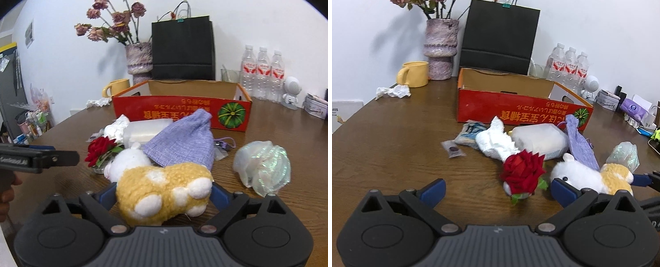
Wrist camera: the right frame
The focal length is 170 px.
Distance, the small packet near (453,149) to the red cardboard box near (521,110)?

approximately 163 mm

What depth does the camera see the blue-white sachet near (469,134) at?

approximately 269 mm

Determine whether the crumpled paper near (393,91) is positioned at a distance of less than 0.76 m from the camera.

yep

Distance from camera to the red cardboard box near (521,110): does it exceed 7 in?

yep

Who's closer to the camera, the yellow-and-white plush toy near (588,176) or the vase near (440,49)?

the yellow-and-white plush toy

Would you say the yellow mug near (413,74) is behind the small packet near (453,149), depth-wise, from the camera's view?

yep

